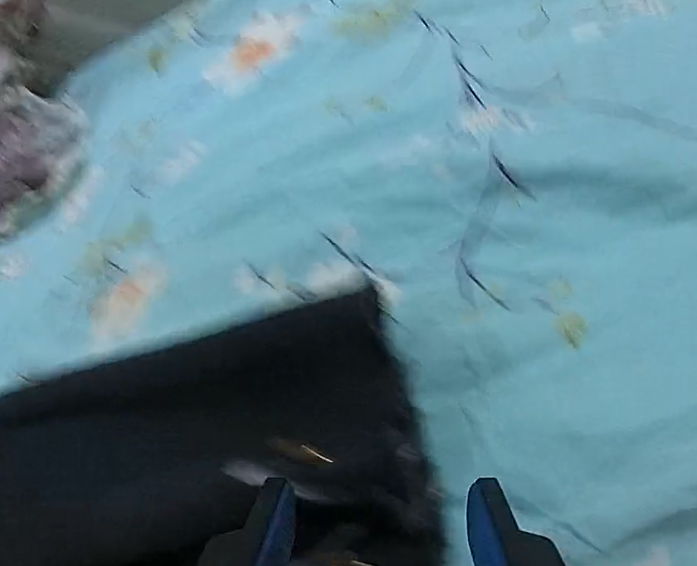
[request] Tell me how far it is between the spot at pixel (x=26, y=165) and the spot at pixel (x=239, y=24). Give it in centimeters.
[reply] I'd say 25.2 cm.
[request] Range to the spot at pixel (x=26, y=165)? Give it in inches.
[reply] That's 17.3 in.
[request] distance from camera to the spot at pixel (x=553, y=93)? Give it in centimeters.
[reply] The camera is 24.8 cm from the spot at pixel (x=553, y=93).
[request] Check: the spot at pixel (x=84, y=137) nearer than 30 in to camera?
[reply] Yes.
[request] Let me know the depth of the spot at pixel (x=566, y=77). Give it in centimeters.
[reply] Approximately 25.4 cm.
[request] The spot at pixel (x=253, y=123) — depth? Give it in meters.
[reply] Depth: 0.340 m.
